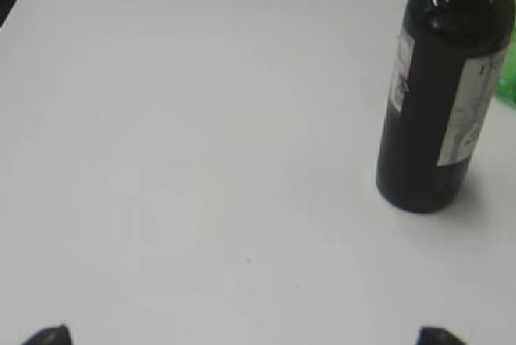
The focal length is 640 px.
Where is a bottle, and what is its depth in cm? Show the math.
Pixel: (461, 9)
Edges: (399, 42), (499, 70)
Apparent span = √((499 − 399)² + (70 − 42)²) = 104 px
Real span ≈ 5.5 cm
Distance from the camera = focal length × real span / apparent span = 640 × 5.5 / 104 = 33.8 cm
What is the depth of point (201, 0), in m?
0.627
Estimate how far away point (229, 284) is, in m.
0.399
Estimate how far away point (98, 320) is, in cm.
38.5
